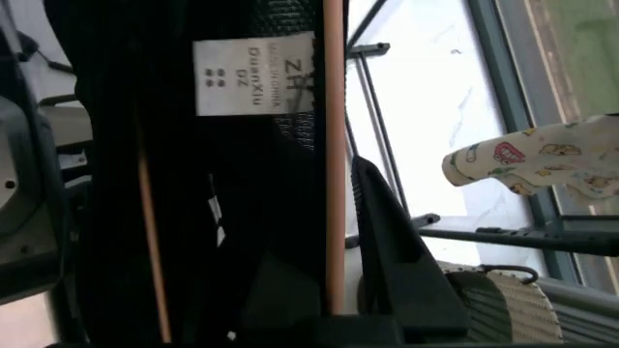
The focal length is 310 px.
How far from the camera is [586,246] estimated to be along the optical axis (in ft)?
1.655

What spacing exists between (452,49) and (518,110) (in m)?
0.365

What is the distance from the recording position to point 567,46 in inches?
43.89

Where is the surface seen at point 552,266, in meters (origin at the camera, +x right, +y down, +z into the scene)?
(0.976, 0.378, 1.238)

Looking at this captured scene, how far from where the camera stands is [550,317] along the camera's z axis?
0.755 m

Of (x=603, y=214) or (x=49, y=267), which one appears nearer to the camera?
(x=49, y=267)

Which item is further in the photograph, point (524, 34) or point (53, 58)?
point (524, 34)

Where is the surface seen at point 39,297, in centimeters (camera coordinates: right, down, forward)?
(-25.1, 11.6, 28.5)

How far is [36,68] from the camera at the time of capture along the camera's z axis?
34.89 inches

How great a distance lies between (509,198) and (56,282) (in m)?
1.414

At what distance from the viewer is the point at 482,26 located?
4.217ft

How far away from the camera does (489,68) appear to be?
1292mm

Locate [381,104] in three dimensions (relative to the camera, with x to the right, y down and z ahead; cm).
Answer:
(27.4, -25.5, 118.3)

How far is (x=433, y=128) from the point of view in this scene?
1212 mm

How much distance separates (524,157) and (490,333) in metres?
0.741

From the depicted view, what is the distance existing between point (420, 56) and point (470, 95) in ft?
0.855

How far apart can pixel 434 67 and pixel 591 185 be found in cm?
86.1

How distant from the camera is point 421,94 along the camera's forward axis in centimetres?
122.1

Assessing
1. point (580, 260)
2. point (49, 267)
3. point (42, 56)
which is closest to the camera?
point (49, 267)

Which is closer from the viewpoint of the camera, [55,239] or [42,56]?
[55,239]

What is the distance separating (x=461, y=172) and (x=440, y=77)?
2.738 ft

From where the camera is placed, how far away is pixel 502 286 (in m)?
0.825

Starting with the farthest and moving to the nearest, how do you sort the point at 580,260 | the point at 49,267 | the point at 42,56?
the point at 580,260 > the point at 42,56 > the point at 49,267
